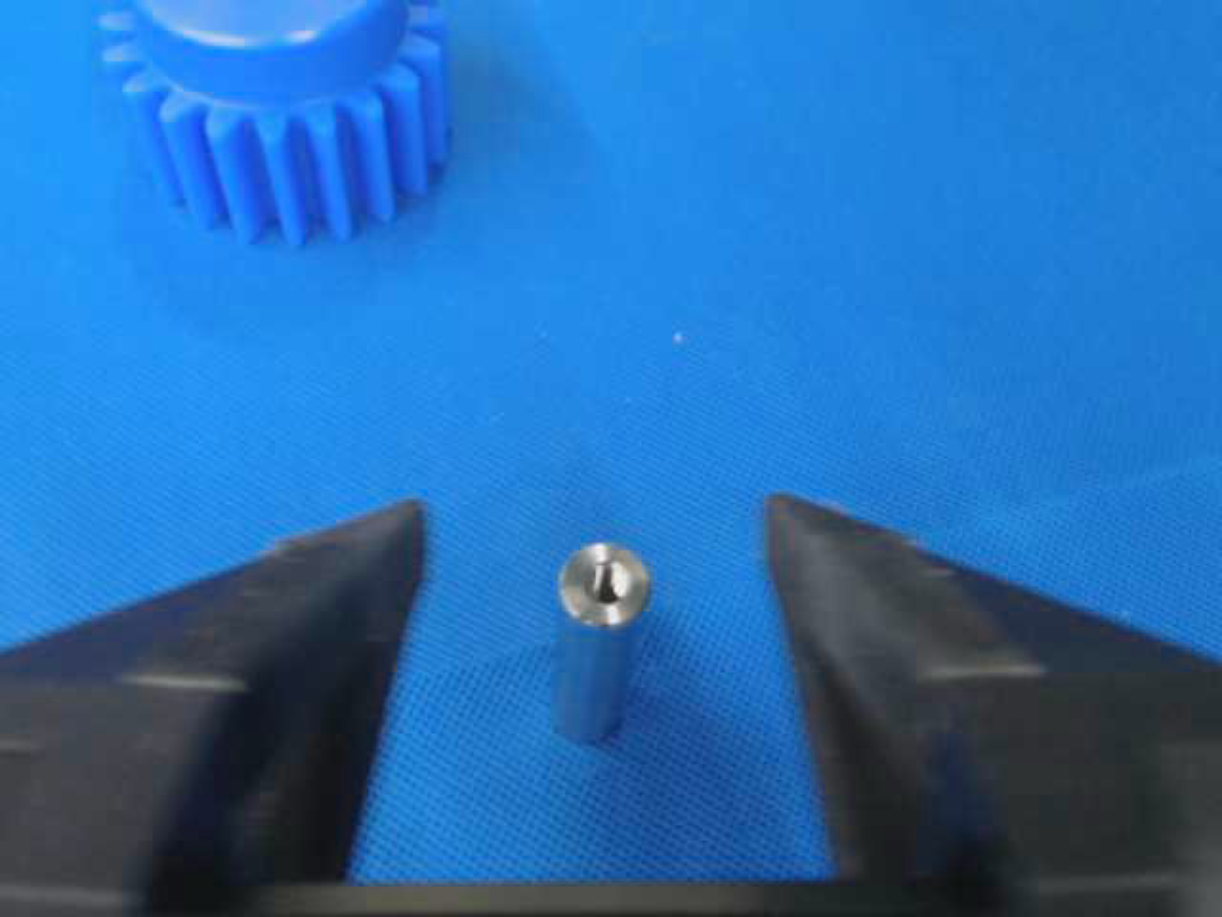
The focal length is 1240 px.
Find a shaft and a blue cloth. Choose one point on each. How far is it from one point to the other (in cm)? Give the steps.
Shaft: at (598, 644), depth ≈ 16.7 cm
Blue cloth: at (917, 268), depth ≈ 25.8 cm
Gap in the image plane ≈ 9.3 cm
Depth gap = 25.8 - 16.7 = 9.1 cm
Distance = sqrt(gap in the image plane^2 + depth gap^2) = sqrt(9.3^2 + 9.1^2) = 13.0 cm
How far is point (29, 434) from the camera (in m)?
0.224
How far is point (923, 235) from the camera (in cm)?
26.3
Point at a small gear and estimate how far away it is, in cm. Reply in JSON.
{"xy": [289, 113], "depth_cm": 22.6}
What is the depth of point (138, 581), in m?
0.209
